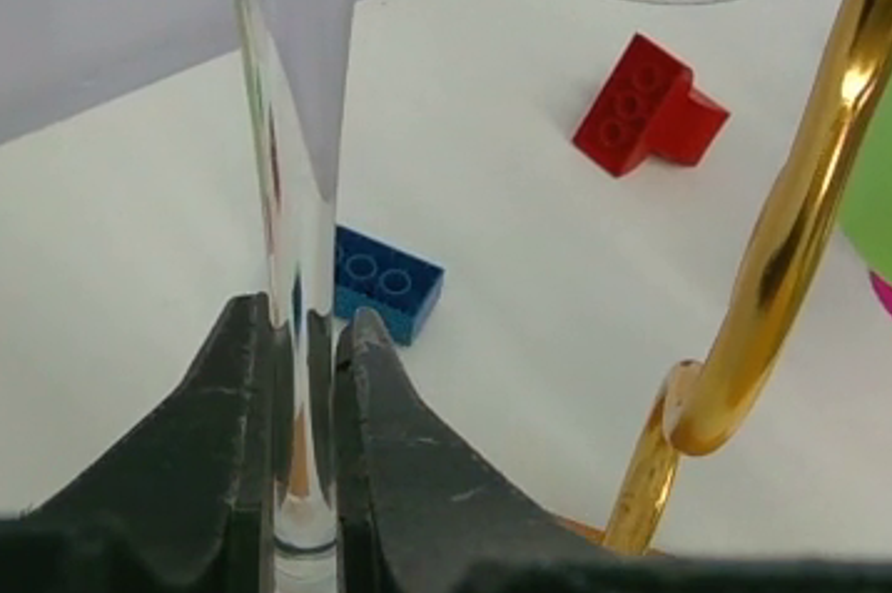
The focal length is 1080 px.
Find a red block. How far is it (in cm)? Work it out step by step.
Pixel: (649, 120)
Endpoints: (615, 175), (687, 68)
Size in pixels = sqrt((687 - 615)^2 + (175 - 68)^2) = 129 px
Physical size ≈ 6.1 cm
Depth = focal length * physical size / size in pixels = 1080 * 6.1 / 129 = 51.1 cm
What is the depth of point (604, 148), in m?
0.53
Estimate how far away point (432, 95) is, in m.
0.57
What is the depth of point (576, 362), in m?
0.45
